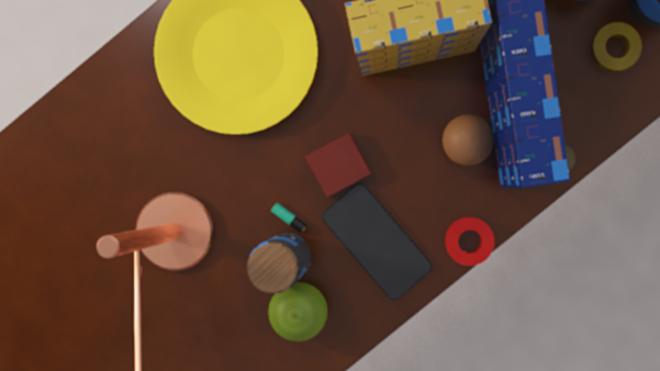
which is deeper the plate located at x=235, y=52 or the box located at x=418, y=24 The plate
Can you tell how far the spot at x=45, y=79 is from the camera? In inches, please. 81.2 in
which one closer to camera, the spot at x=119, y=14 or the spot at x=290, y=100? The spot at x=290, y=100
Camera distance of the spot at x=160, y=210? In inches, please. 45.0 in
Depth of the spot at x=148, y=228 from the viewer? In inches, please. 39.9 in
